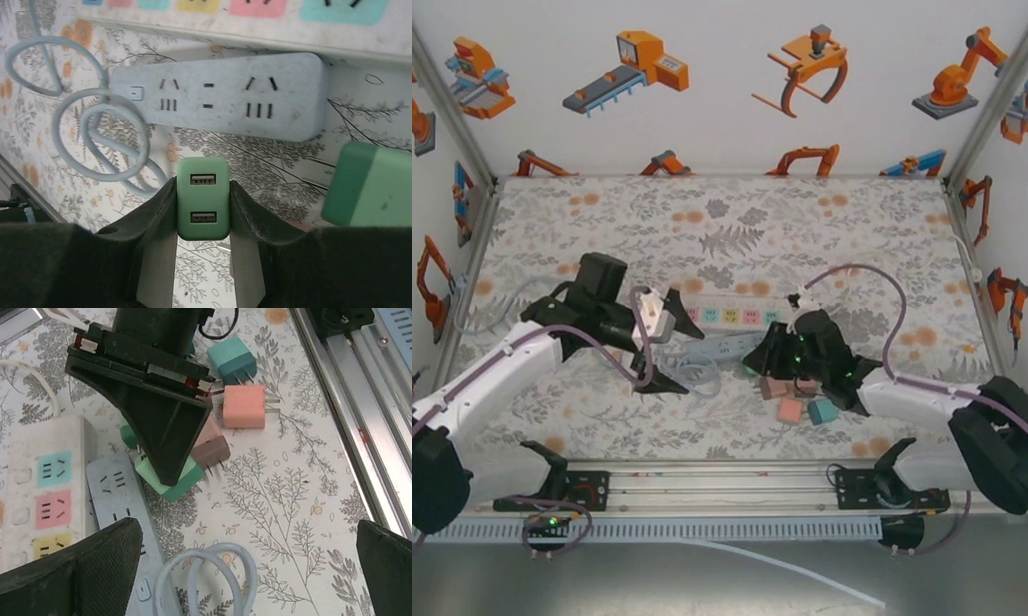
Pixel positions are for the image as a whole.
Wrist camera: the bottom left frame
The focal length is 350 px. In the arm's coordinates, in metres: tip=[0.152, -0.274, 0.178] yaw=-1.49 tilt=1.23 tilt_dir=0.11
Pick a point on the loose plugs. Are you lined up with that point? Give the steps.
Loose plugs: at (246, 406)
Where the gripper would land if it went straight down: (267, 572)
Offset right in the image ≈ -0.017 m
Offset up in the image ≈ 0.160 m
Image right, in the arm's axes = (cos(yaw), sin(yaw)) = (cos(-1.49), sin(-1.49)) = (0.081, -0.997)
Image up, in the arm's axes = (-sin(yaw), cos(yaw)) = (0.997, 0.081)
Move = offset right × image right + offset up × image up = -0.017 × (0.081, -0.997) + 0.160 × (0.997, 0.081) = (0.158, 0.030) m
New position = tip + move = (0.152, -0.274) + (0.158, 0.030) = (0.310, -0.244) m
Distance to move = √(0.158² + 0.030²) = 0.161 m
Lined up (within 0.02 m)? 0.161 ≥ 0.02, so no
